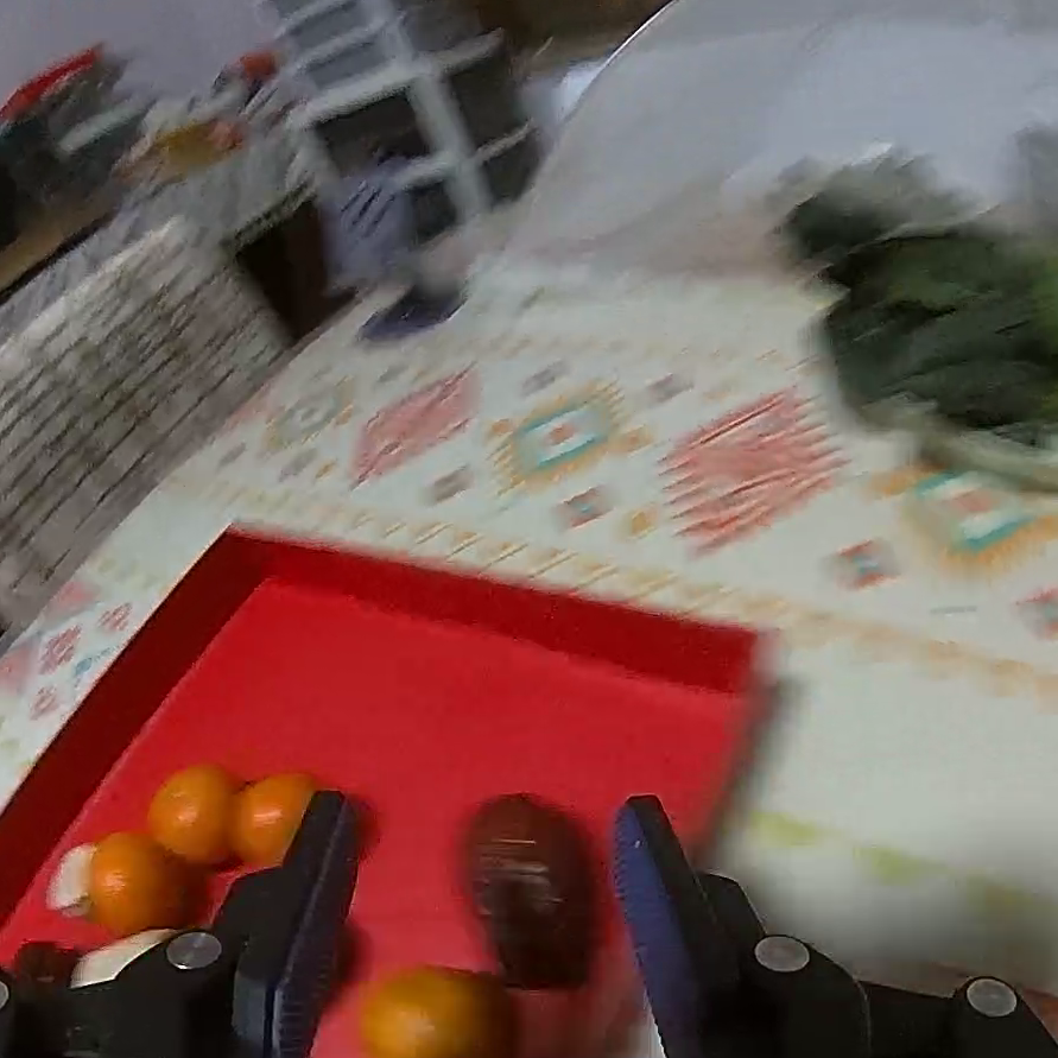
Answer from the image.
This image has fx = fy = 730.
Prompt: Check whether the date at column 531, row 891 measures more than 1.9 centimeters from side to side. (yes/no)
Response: Yes.

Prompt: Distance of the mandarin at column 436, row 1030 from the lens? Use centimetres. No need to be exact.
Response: 14

